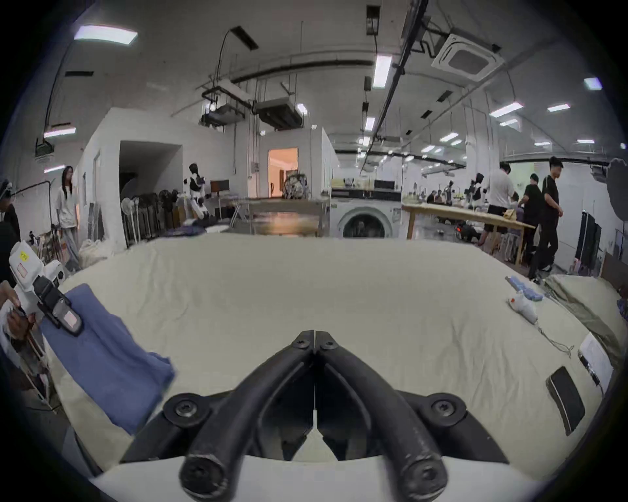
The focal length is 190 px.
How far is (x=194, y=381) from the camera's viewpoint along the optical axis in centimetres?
19.8

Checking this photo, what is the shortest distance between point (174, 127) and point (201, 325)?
18.525 feet

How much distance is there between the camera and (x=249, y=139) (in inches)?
210.92

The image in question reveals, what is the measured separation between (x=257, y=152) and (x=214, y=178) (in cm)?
189.5

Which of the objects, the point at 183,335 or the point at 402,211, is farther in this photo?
the point at 402,211

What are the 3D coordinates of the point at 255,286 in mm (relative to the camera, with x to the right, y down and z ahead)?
(-163, 98, 494)

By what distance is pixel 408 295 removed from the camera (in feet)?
1.432

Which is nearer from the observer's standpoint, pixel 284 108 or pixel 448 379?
pixel 448 379

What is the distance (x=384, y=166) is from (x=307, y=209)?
289.94 inches

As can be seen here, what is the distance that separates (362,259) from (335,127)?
30.284 ft

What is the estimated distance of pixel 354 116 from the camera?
7.178 m

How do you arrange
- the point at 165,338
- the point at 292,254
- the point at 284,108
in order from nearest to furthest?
the point at 165,338 → the point at 292,254 → the point at 284,108

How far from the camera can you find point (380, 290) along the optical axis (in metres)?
0.473

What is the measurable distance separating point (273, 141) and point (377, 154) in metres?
4.526

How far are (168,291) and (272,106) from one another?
5.683 meters

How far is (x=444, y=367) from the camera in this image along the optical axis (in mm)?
219

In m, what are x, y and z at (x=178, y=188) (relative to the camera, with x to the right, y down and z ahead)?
(-3.714, -1.714, 4.021)

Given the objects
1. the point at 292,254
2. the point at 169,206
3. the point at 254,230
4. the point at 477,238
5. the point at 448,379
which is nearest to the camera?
the point at 448,379

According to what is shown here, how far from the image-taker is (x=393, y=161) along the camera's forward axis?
7.174 metres

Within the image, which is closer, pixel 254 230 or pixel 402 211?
pixel 402 211

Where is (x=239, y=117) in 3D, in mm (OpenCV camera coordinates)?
(-2423, -4348, 4738)

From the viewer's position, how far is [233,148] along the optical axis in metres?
5.417

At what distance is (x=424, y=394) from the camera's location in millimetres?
183
